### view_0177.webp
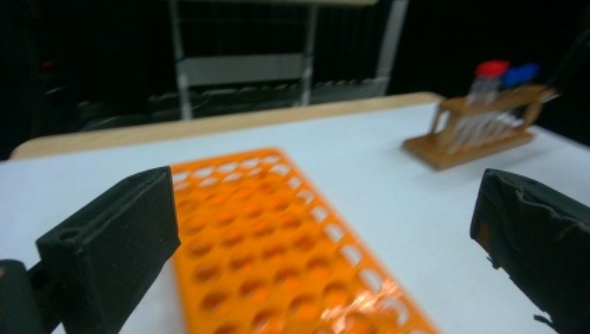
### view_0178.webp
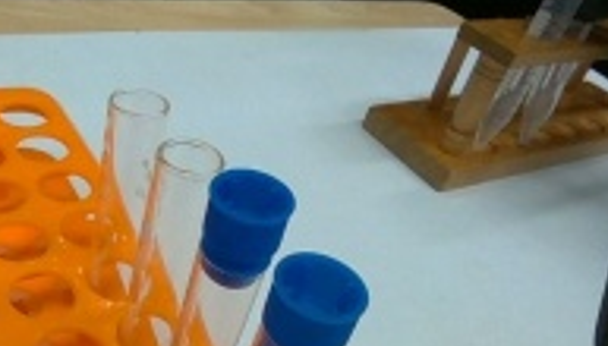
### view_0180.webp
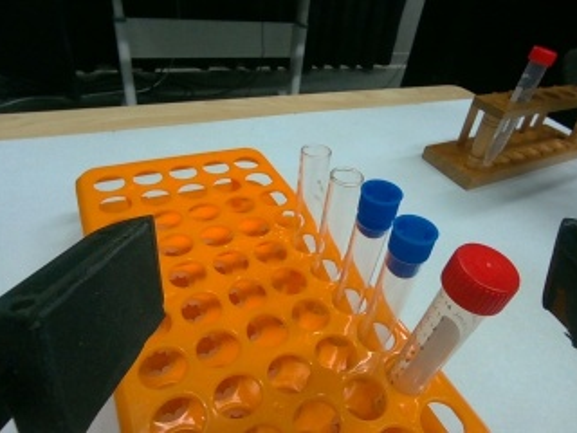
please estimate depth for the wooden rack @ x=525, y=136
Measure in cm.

47.3

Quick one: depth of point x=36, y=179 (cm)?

31.7

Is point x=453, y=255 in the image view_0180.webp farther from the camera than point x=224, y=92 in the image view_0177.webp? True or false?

False

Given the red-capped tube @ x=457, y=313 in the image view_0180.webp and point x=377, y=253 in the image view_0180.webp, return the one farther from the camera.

point x=377, y=253 in the image view_0180.webp

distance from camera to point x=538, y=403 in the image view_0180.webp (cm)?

21.1

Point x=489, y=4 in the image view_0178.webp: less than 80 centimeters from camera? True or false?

False

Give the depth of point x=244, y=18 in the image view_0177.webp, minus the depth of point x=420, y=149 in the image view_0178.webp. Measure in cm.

144.8

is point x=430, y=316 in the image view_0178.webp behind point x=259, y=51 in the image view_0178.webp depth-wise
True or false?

False

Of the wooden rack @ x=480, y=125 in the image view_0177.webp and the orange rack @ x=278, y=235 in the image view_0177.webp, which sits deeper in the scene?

wooden rack

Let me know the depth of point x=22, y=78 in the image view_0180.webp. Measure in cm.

157.9

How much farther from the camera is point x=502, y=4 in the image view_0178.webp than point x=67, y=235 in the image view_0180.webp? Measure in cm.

107.1

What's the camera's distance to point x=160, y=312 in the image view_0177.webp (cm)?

21.4

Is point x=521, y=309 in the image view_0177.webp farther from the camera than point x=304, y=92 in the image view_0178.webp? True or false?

False

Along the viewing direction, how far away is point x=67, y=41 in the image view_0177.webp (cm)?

159.8

